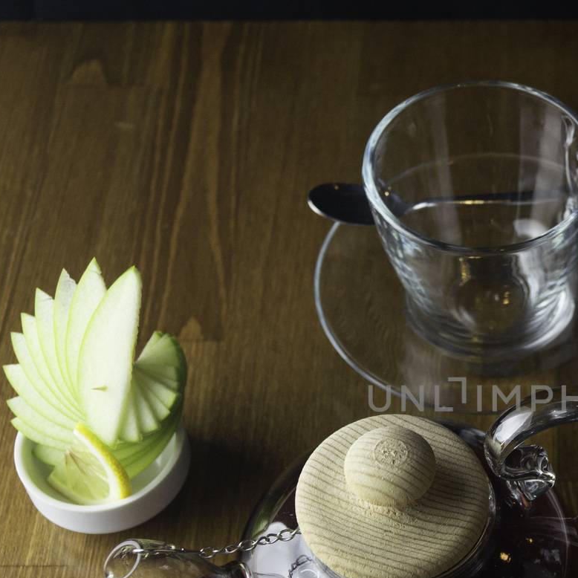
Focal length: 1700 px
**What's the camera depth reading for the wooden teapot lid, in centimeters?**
52.2 centimeters.

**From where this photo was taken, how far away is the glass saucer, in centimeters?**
67.8 centimeters.

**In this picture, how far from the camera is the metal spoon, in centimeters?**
70.4 centimeters.

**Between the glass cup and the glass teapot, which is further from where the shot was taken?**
The glass cup.

